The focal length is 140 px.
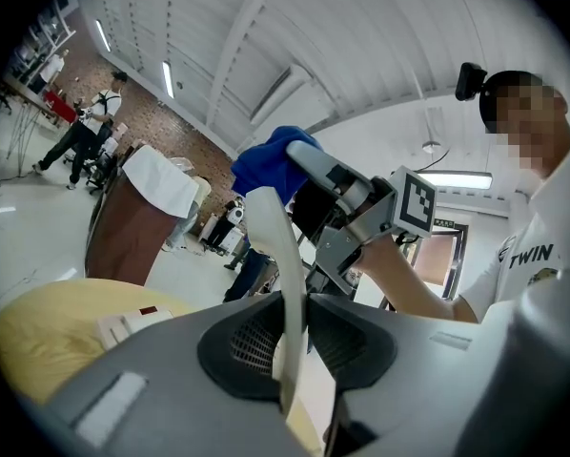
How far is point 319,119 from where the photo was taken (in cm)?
153.2

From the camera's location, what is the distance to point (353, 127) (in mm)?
1661

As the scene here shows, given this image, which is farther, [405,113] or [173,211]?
[405,113]

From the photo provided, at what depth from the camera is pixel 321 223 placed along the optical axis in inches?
7.51

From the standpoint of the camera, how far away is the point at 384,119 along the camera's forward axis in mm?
1282

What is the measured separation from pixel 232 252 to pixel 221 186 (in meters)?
1.876

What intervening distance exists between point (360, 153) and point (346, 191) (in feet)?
8.150

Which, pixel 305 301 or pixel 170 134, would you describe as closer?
pixel 305 301

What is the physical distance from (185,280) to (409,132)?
132.39 inches

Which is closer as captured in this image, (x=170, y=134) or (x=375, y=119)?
(x=375, y=119)

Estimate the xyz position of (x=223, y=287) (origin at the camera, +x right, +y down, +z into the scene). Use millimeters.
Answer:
(-962, 922, 2083)

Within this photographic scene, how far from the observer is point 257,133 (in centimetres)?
236.4

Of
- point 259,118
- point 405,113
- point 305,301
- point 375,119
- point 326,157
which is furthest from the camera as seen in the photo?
point 259,118

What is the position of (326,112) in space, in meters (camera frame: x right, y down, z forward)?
(0.477, -1.381, 1.385)

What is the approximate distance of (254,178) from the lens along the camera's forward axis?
0.146 m

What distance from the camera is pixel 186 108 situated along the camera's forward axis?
2.833 metres

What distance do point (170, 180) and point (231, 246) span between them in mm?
3445

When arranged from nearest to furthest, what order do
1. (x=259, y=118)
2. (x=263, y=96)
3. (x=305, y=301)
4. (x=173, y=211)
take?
(x=305, y=301) → (x=173, y=211) → (x=263, y=96) → (x=259, y=118)

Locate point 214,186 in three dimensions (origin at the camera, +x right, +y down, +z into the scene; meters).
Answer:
(-1.955, -1.158, 3.730)

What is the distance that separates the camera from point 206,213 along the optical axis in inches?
145.44

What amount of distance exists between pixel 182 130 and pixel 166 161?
395.7 centimetres

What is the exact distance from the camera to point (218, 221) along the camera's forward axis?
11.273 ft

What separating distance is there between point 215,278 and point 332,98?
10.396ft
